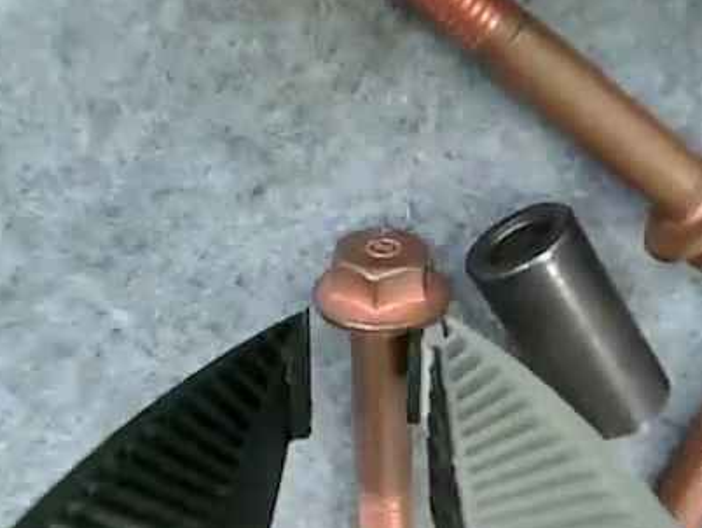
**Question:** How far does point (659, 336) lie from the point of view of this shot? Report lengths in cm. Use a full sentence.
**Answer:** Seen from the camera, point (659, 336) lies at a depth of 13.2 cm.

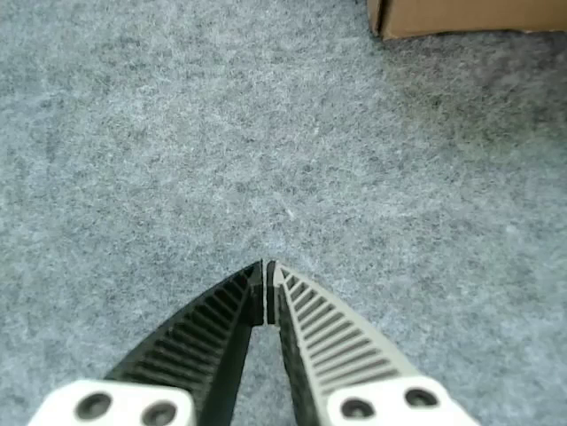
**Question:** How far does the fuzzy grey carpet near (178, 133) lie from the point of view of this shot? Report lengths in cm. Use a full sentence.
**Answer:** Seen from the camera, the fuzzy grey carpet near (178, 133) lies at a depth of 15.0 cm.

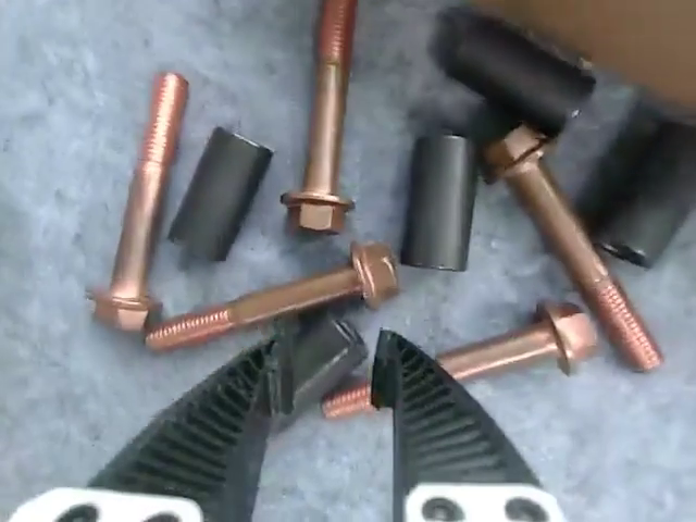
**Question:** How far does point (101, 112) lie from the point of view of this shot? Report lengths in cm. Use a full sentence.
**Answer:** Seen from the camera, point (101, 112) lies at a depth of 15.3 cm.

